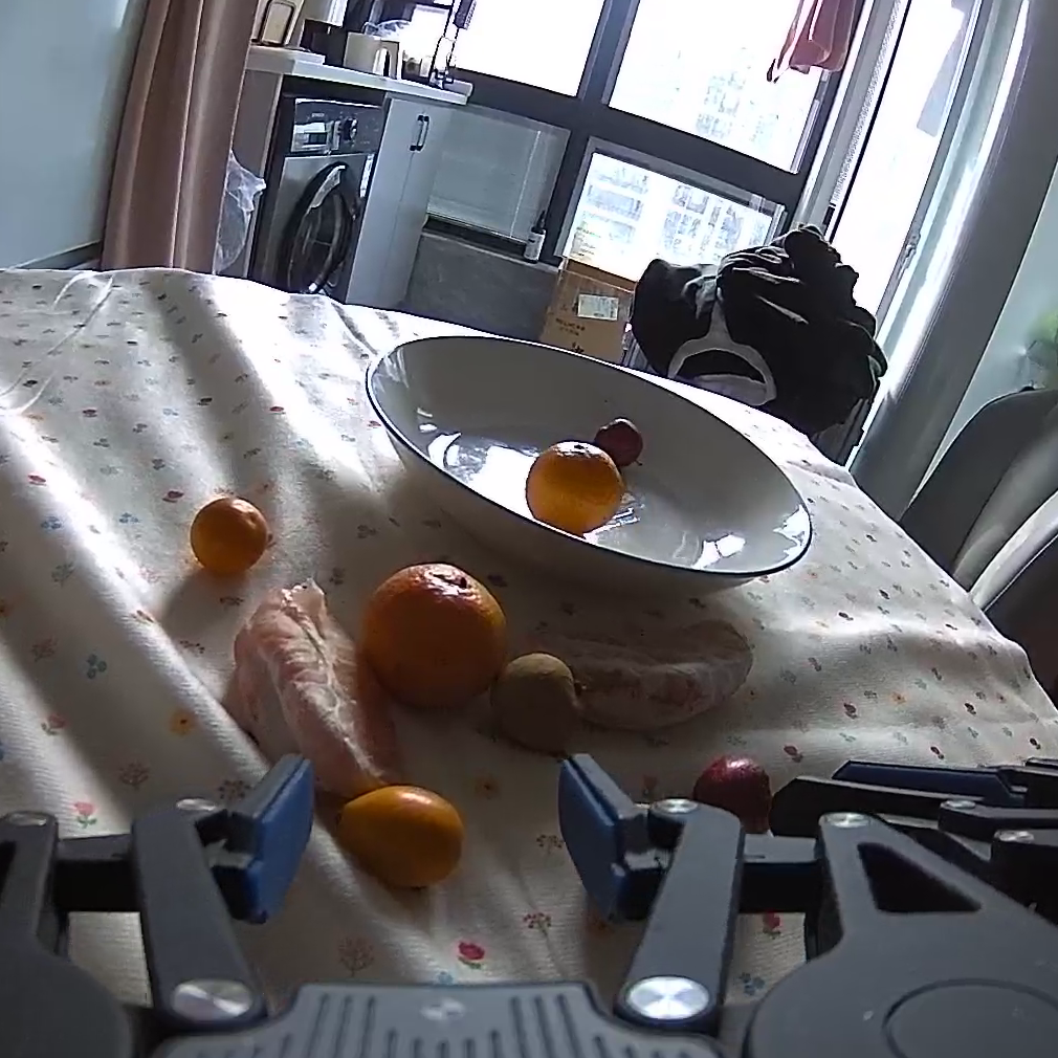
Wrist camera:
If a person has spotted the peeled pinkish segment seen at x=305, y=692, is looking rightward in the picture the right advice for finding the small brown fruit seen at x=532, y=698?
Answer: yes
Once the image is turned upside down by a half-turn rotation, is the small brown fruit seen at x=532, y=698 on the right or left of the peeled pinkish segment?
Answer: left
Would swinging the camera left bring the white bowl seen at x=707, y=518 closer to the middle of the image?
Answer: no
